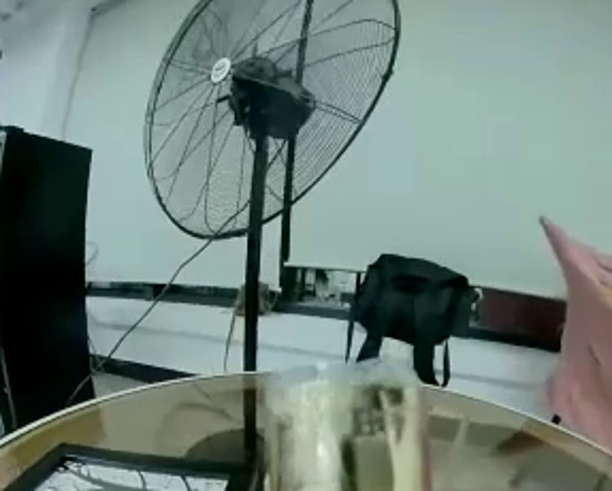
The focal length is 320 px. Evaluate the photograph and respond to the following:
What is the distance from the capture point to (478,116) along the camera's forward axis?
4.509ft

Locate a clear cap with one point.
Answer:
[344,438]

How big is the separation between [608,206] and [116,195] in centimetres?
265.9

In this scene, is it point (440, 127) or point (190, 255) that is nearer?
point (440, 127)

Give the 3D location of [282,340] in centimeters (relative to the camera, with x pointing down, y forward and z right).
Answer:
(39.5, 133.3, -10.6)

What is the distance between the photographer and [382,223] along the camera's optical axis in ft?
4.83

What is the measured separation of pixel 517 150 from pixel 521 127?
0.12m

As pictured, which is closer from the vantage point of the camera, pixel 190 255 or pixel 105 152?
pixel 190 255

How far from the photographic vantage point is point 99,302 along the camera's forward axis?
1.95m

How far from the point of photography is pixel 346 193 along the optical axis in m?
1.55

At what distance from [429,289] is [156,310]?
144.6 centimetres

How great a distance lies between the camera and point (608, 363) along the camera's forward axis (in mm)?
563

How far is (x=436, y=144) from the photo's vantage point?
1426 mm

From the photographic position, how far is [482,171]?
1.34m

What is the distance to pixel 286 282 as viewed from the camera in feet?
5.36

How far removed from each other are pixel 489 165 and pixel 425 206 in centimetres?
33.6

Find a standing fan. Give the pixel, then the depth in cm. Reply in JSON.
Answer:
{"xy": [274, 94], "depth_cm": 85.0}

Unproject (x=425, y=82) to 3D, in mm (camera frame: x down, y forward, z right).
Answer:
(-784, 1475, 518)

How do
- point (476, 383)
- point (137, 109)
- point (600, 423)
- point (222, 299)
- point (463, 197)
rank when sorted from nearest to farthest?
point (600, 423)
point (476, 383)
point (463, 197)
point (222, 299)
point (137, 109)
